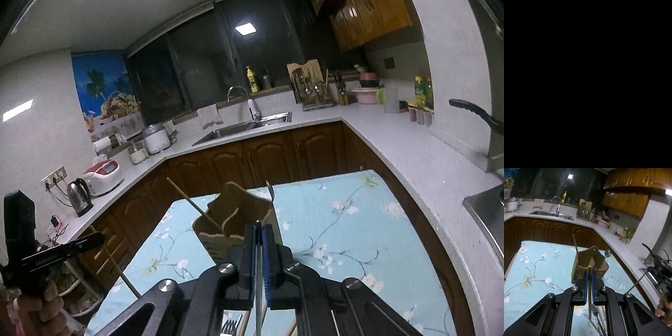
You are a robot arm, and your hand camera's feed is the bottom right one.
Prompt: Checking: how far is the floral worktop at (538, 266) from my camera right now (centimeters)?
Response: 36.1 centimeters.

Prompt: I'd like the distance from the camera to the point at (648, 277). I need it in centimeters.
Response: 51.4 centimeters.

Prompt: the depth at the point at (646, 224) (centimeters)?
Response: 73.5 centimeters.

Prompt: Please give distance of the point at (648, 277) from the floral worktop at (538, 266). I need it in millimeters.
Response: 819 millimeters.

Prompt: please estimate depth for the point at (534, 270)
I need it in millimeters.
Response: 329 millimeters.

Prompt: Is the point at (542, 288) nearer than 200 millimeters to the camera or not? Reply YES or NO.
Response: NO.

